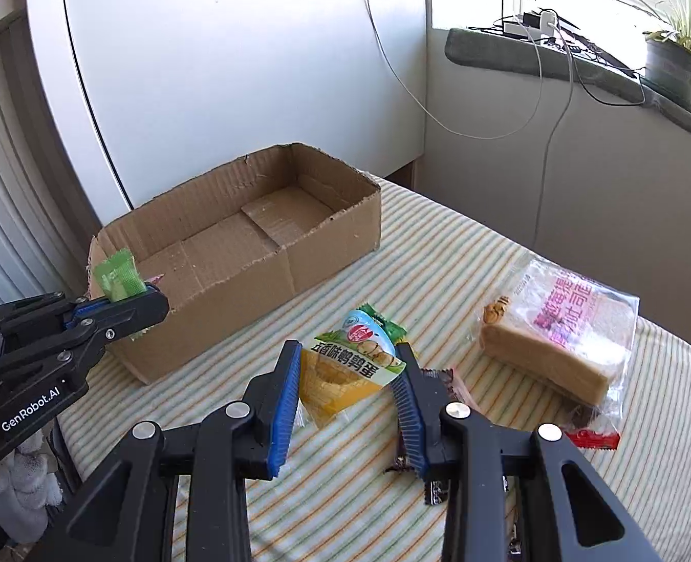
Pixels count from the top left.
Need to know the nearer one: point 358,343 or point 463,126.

point 358,343

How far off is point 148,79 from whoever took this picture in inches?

9.1 inches

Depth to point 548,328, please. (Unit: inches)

6.7 inches

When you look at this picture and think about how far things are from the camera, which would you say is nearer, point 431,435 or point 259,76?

point 431,435

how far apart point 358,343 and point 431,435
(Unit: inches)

1.7 inches

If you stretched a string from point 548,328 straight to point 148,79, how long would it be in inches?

16.4 inches

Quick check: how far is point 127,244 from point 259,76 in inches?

10.2 inches

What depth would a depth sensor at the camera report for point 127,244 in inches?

11.0 inches

